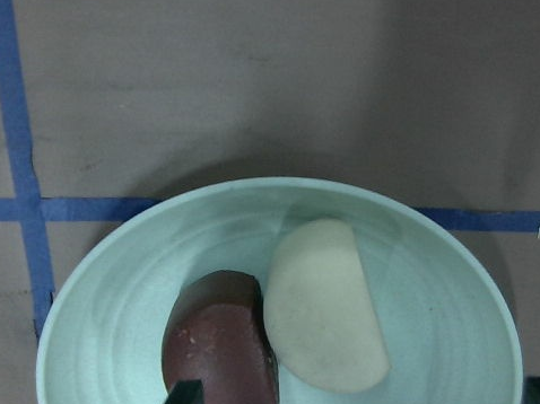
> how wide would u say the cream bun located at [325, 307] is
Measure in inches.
1.5 inches
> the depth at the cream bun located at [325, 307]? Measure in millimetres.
184 millimetres
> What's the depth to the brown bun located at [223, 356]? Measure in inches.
7.4 inches
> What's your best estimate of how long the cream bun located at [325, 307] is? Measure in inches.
2.5 inches
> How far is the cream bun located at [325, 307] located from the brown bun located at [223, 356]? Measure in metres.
0.042 metres
